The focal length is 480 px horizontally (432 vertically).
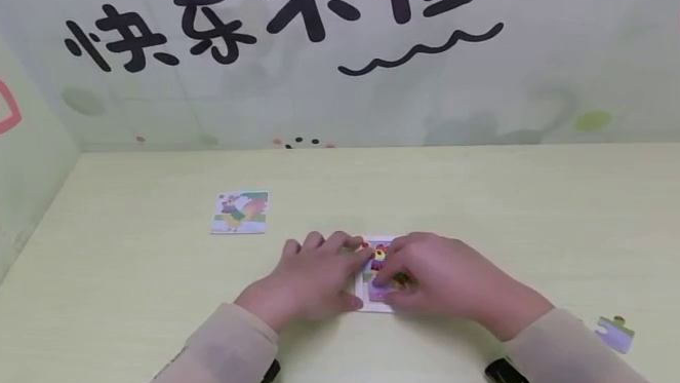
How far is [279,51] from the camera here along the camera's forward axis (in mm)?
579

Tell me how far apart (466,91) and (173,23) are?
0.396 m

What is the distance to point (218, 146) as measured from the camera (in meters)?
0.747

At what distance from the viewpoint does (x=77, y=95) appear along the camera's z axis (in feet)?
2.167

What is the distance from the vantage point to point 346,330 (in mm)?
552

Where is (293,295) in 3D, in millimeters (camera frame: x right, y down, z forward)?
(-44, 105, 464)

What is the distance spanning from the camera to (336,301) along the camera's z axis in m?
0.528

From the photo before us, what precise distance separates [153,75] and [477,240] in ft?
1.591

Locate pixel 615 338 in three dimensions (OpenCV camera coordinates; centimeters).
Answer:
(26.7, 15.5, 54.3)

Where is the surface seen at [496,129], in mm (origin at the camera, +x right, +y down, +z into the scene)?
(223, -100, 711)

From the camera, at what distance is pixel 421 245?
524 millimetres

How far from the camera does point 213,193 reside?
0.703 metres

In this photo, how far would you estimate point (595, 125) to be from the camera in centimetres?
69.8

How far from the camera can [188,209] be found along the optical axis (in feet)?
2.260

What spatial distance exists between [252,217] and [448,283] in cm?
28.5
